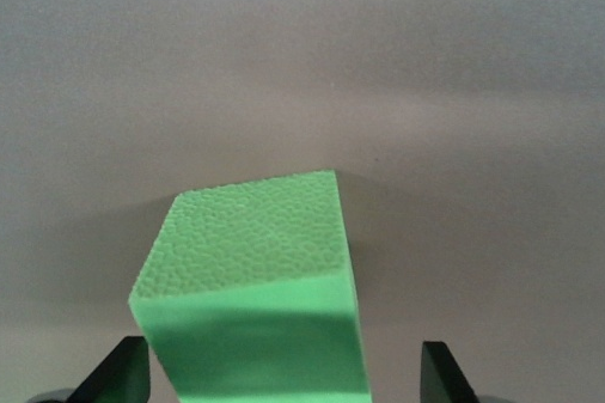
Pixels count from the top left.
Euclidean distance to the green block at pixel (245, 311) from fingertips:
4.9cm.
